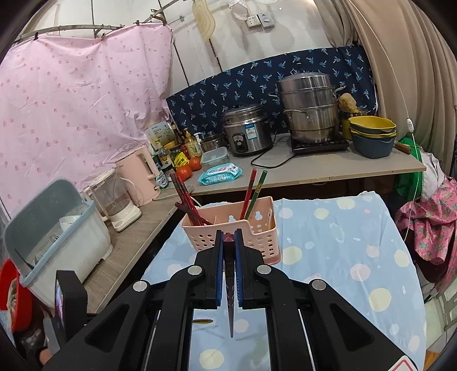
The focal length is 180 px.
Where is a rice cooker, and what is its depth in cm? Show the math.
Pixel: (246, 126)
Edge pixels: (240, 106), (256, 153)
Apparent size = √((256 - 240)² + (153 - 106)²) = 50 px
Physical size ≈ 25.5 cm
Depth = focal length × physical size / apparent size = 180 × 25.5 / 50 = 91.8 cm
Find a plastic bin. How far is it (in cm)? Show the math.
Pixel: (218, 156)
Edge pixels: (201, 163), (227, 153)
Apparent size = √((227 - 201)² + (163 - 153)²) = 28 px
Physical size ≈ 14.5 cm
Depth = focal length × physical size / apparent size = 180 × 14.5 / 28 = 93.2 cm
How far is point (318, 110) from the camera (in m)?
0.616
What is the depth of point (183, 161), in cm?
105.1
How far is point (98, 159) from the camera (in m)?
0.688
